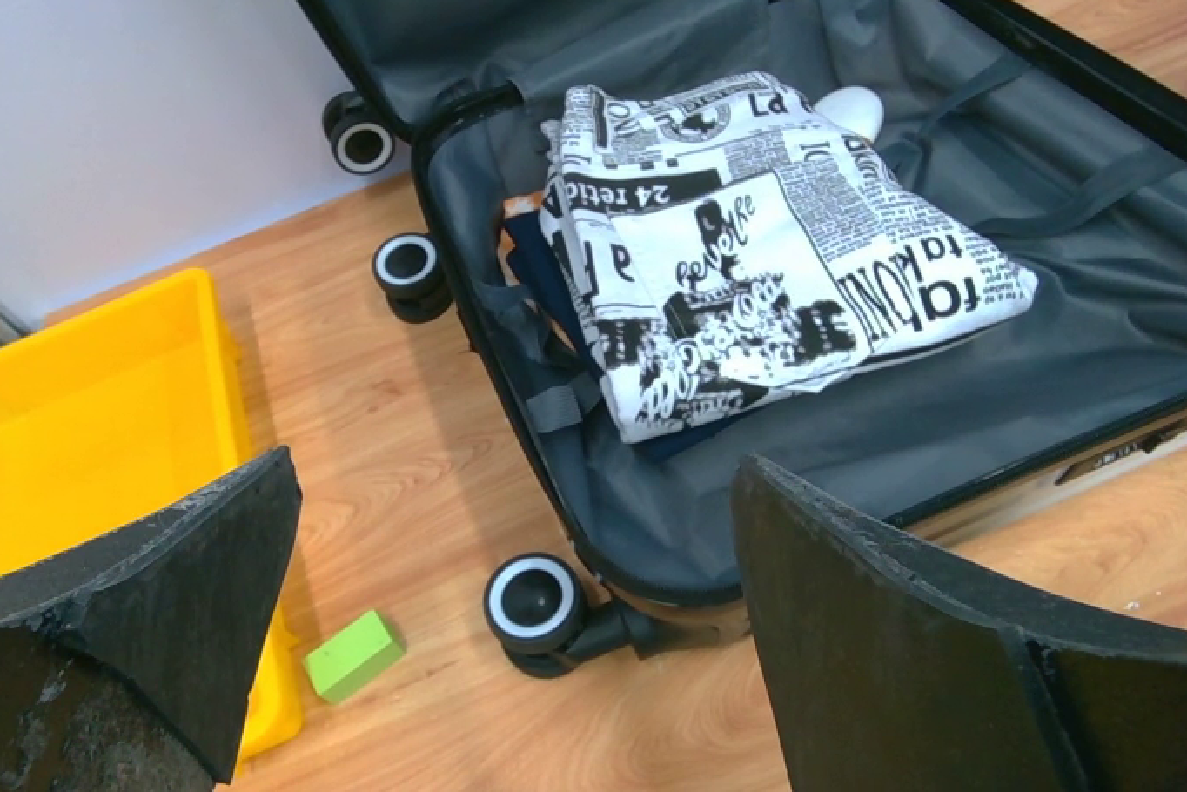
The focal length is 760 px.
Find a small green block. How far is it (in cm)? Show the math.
Position in the image: (361, 651)
Edge pixels: (313, 686), (390, 631)
Size in pixels = √((390 - 313)² + (686 - 631)²) = 95 px
Physical size ≈ 5.2 cm
Depth = focal length · physical size / size in pixels = 760 · 5.2 / 95 = 41.6 cm
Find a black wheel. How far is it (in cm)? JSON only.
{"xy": [406, 260], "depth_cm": 57.1}
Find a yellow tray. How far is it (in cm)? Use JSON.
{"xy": [84, 425], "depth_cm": 59.9}
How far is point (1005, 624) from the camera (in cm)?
7.1
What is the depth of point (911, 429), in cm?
43.5
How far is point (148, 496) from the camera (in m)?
0.547
